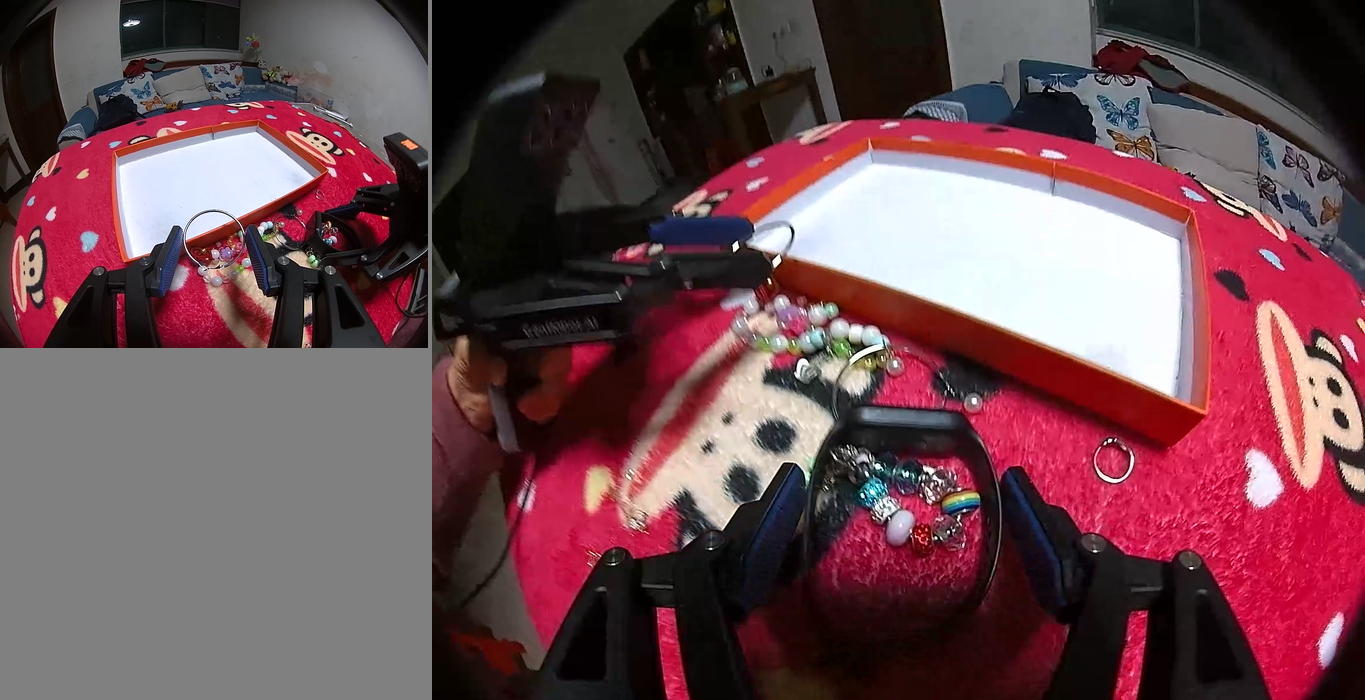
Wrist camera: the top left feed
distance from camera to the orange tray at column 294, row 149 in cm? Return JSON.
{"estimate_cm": 27.4}

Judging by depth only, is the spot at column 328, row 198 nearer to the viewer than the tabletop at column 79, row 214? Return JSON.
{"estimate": false}

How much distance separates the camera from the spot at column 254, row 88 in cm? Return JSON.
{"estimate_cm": 198.2}

